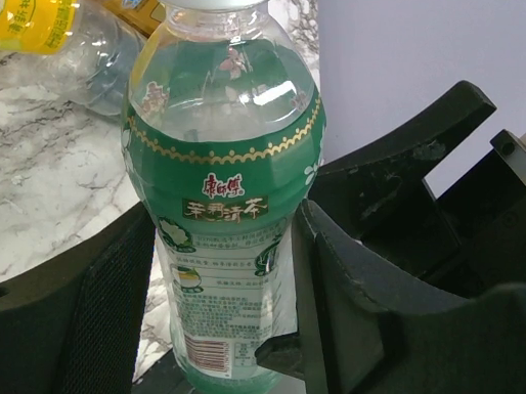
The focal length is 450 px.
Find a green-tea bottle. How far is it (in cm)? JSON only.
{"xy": [223, 123], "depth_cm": 10.7}
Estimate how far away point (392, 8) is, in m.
0.683
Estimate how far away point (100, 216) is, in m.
0.361
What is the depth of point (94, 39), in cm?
27.1
